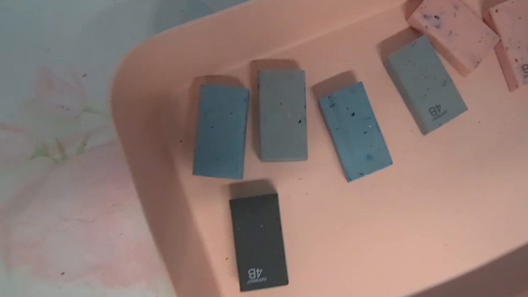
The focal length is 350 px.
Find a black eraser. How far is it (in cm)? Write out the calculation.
Position in the image: (259, 243)
Edge pixels: (234, 245), (283, 238)
Size in pixels = √((283 - 234)² + (245 - 238)²) = 49 px
True size ≈ 2.5 cm
Distance from the camera = focal length · true size / size in pixels = 350 · 2.5 / 49 = 17.9 cm
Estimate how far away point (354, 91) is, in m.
0.188
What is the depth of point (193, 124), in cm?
18.9
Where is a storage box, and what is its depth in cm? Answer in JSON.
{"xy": [497, 221], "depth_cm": 19.6}
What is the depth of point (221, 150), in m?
0.181
